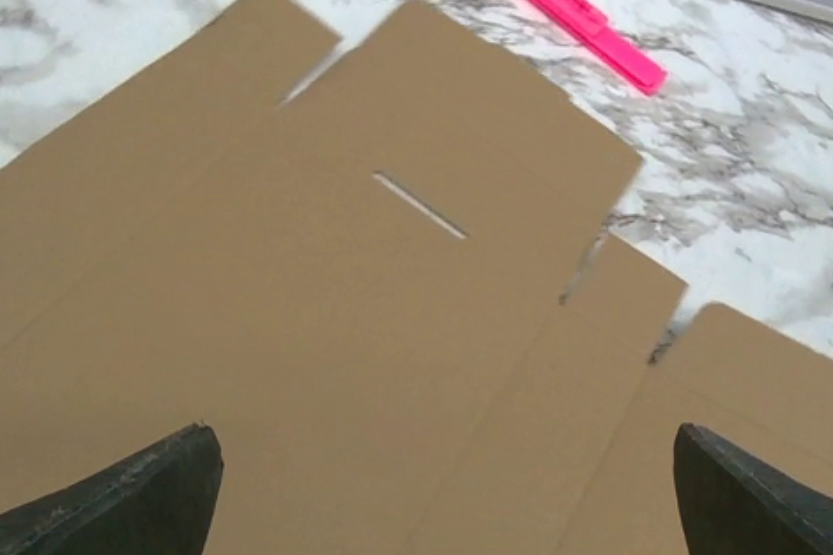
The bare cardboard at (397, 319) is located 0.235 meters from the end effector's fingertips.
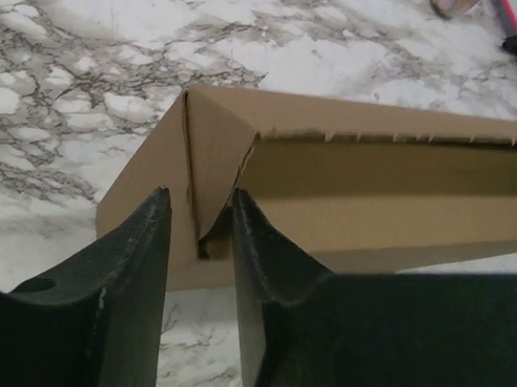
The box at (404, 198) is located 0.104 meters from the end effector's fingertips.
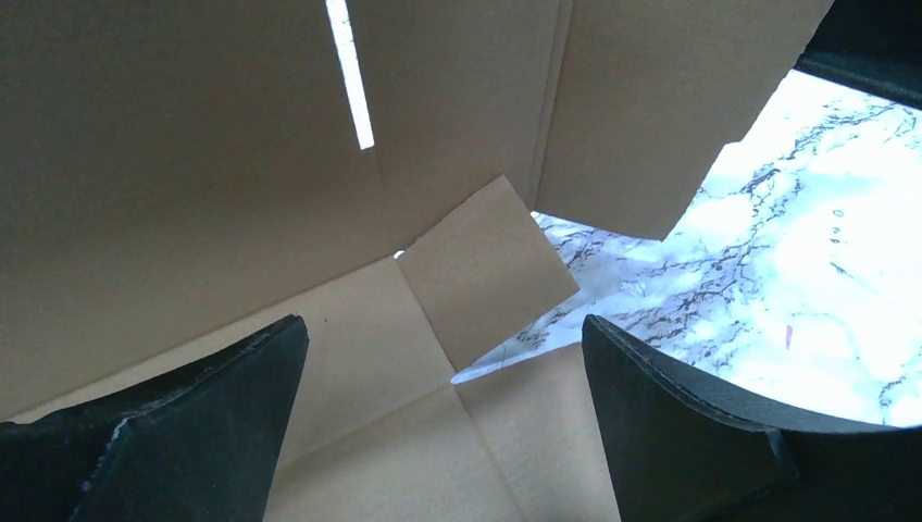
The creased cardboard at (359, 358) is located 0.050 meters from the end effector's fingertips.
